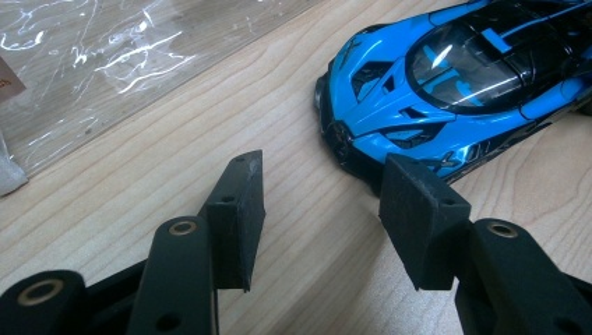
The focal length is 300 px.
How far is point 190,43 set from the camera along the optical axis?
14.6 cm

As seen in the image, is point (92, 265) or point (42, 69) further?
point (42, 69)

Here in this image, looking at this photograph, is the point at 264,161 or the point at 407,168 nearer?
the point at 407,168

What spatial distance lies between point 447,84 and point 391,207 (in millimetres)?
53

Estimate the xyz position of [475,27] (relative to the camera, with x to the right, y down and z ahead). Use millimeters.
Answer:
(66, -51, 110)

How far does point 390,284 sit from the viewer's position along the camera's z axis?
10.1cm

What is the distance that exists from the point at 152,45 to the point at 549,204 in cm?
18.6

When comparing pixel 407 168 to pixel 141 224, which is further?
pixel 141 224

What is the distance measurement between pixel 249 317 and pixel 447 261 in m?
0.060

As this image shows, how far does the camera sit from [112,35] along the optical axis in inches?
5.72

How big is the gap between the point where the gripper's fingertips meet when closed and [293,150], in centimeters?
2.0

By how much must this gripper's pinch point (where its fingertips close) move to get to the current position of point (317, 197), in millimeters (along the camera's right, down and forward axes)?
(-2, 5, 1)

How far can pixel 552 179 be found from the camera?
124mm

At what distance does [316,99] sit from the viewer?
13.4 centimetres

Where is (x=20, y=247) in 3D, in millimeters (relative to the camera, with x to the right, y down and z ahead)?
(-89, 26, 98)

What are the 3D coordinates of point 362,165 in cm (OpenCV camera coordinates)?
(2.5, -0.1, 11.0)

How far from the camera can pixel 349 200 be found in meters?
0.114

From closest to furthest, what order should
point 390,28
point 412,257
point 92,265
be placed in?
point 412,257 → point 92,265 → point 390,28

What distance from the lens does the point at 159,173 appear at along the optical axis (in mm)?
113

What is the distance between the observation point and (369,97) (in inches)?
4.38

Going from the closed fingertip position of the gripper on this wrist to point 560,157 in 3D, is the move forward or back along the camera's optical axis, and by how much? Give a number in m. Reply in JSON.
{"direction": "forward", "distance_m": 0.018}

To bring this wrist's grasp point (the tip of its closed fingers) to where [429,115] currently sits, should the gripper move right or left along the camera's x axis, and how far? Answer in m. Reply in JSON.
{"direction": "right", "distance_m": 0.037}

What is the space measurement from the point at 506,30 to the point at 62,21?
0.196m

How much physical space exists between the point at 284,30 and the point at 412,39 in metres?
0.069

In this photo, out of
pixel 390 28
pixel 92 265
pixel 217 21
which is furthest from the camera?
pixel 217 21

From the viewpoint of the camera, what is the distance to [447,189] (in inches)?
2.83

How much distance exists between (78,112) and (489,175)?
0.560 feet
